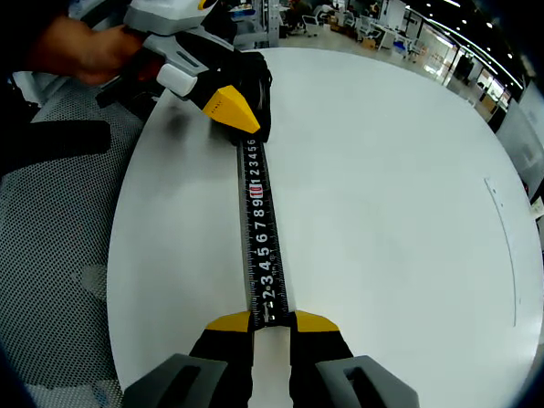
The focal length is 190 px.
Quick one: how much further out is pixel (277, 98) than pixel (390, 279)?
about 10.0 cm

Depth to pixel (308, 329), please.
about 8.1 cm

For this image, is the blade at (256, 198) less than 6.8 cm away from the camera?
no

If you stretched a string from the blade at (256, 198) straight to pixel (367, 275), how long would it be?
about 10.5 cm

I'd like the distance from the camera to pixel (367, 275).
about 13.1 cm

How much distance separates the camera from pixel (331, 141)?
about 19.2 cm

